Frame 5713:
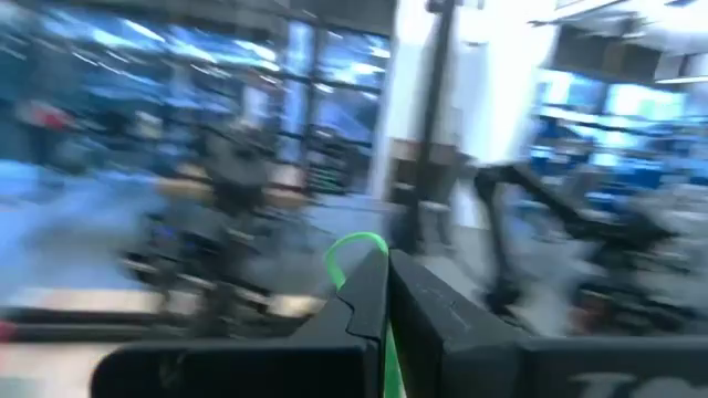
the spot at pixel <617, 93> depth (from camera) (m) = 3.65
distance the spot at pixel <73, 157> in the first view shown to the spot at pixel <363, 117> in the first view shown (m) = 2.90
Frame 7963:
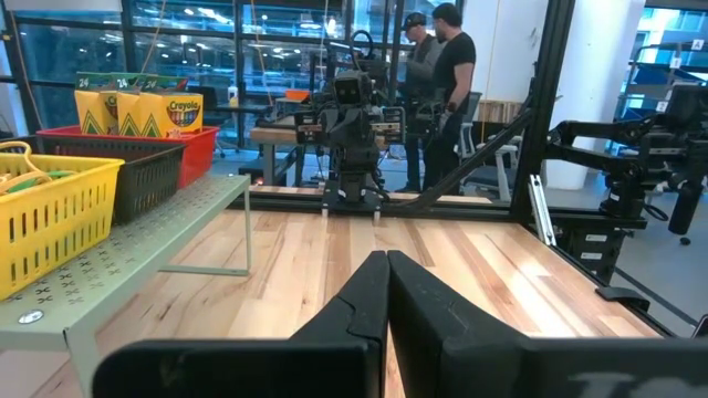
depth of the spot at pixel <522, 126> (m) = 0.71
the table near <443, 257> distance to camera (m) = 0.59
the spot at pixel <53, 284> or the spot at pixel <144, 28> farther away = spot at pixel <144, 28>
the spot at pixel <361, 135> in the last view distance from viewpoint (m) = 0.58
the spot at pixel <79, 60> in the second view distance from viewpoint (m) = 3.53
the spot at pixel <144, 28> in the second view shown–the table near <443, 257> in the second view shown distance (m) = 4.05
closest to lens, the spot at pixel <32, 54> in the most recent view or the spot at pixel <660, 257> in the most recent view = spot at pixel <660, 257> in the most recent view
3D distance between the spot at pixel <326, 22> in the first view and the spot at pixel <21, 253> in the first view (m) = 3.19
